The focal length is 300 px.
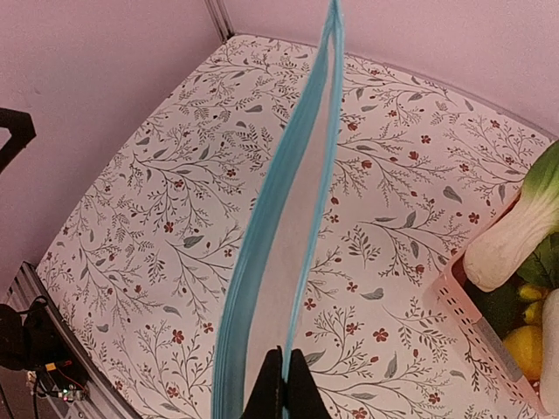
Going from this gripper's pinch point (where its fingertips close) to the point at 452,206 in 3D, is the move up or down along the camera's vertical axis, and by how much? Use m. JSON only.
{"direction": "up", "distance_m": 0.054}

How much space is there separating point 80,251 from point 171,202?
0.202 meters

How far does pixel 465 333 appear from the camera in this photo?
285 mm

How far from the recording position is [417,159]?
40.0 centimetres

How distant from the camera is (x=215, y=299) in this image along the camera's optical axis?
1.202 feet

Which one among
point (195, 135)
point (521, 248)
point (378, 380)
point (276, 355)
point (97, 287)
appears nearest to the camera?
point (276, 355)

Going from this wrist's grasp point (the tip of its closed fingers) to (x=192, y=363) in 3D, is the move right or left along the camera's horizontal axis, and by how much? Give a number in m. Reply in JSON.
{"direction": "left", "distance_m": 0.113}

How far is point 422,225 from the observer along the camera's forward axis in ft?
1.169

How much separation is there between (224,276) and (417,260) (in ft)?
0.810

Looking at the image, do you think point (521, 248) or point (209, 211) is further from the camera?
point (209, 211)

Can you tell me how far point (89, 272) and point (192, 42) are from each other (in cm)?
55.6

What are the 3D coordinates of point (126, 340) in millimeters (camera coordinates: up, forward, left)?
(-190, 359, 221)

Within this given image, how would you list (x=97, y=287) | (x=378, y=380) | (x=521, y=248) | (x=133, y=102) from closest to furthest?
(x=521, y=248) → (x=378, y=380) → (x=97, y=287) → (x=133, y=102)

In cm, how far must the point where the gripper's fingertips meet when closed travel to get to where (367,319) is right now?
26.0

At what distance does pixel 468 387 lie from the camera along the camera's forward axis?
25.6cm

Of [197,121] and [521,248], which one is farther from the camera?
[197,121]

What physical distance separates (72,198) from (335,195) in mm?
521

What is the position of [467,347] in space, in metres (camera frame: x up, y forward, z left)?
(-0.165, 0.278, -0.221)

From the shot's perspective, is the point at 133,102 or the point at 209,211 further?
the point at 133,102

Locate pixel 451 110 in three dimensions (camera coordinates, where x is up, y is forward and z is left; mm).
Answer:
(165, 428, -287)

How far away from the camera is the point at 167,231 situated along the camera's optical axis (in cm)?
42.5

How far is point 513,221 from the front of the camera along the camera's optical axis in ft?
0.730

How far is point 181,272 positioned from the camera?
392 millimetres

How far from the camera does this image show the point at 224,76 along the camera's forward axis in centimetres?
56.7

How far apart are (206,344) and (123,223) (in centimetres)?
24.8

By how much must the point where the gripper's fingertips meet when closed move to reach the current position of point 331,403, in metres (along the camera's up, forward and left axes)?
(-0.169, 0.191, -0.056)

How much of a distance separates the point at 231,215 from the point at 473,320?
32.9cm
